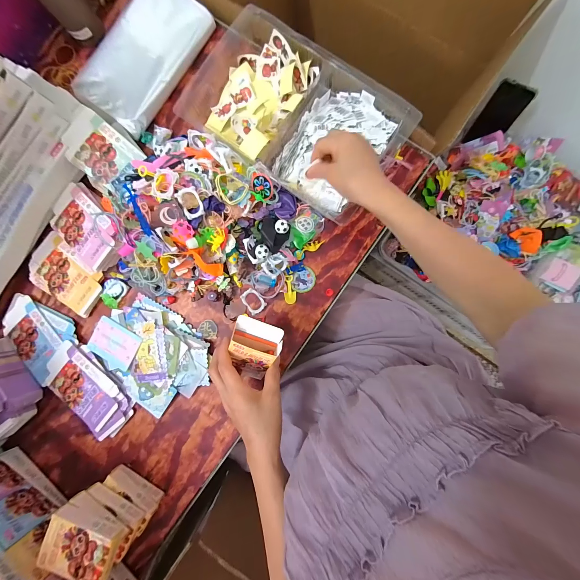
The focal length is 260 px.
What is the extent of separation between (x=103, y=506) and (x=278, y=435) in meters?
0.288

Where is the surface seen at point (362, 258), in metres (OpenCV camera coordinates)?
(0.122, -0.052, 0.433)

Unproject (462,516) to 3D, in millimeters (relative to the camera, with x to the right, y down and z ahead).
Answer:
(117, 153, 173)

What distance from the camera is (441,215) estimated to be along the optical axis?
22.98 inches

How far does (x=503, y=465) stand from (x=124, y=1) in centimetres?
84.7

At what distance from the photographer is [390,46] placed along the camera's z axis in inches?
22.77

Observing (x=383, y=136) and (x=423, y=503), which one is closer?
(x=423, y=503)

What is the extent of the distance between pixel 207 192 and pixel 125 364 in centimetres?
31.7

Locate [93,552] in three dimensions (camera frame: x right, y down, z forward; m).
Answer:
(-0.252, 0.337, 0.329)

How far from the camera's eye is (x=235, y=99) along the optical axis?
43.2 centimetres

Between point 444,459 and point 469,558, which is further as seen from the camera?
point 444,459

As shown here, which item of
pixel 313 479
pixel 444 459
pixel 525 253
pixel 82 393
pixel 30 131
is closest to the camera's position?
pixel 444 459

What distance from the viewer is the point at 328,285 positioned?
0.435 metres

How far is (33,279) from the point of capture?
1.507ft

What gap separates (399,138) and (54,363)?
0.694 m

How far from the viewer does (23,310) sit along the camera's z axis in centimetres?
46.0

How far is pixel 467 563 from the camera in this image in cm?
15.7

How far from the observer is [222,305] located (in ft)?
1.464

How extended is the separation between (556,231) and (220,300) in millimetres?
738

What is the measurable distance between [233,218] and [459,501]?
0.398 meters

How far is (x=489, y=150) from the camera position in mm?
605

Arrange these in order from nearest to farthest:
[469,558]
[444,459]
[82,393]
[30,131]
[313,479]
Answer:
[469,558]
[444,459]
[313,479]
[30,131]
[82,393]

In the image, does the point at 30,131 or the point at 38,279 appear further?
the point at 38,279
